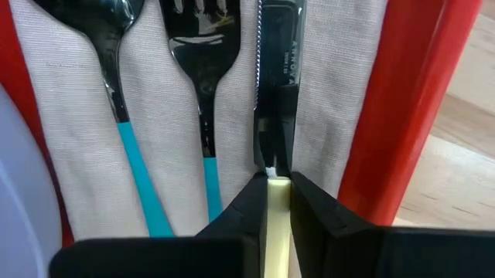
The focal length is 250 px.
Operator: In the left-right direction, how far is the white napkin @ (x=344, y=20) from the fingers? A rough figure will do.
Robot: 18 mm to the right.
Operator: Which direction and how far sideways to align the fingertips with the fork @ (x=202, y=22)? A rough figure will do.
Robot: 28 mm to the left.
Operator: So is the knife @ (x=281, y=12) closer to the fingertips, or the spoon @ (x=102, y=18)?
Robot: The knife.
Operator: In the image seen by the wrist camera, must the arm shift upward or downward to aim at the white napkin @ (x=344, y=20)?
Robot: Up.
